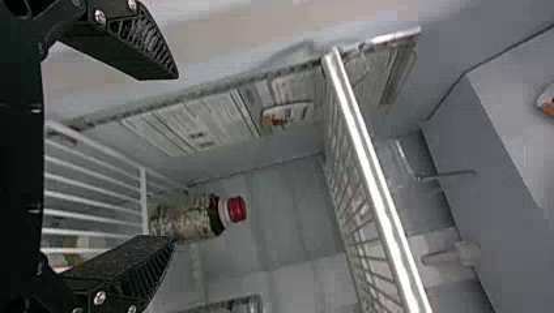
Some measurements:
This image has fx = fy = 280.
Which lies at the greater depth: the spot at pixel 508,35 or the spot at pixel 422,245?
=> The spot at pixel 422,245.
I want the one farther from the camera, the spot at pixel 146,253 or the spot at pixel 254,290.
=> The spot at pixel 254,290.
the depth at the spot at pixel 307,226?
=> Approximately 54.3 cm.
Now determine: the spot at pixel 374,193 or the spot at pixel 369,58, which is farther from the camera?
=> The spot at pixel 369,58.
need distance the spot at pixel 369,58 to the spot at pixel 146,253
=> Approximately 28.0 cm.
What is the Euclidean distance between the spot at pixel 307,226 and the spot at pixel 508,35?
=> Approximately 41.2 cm.
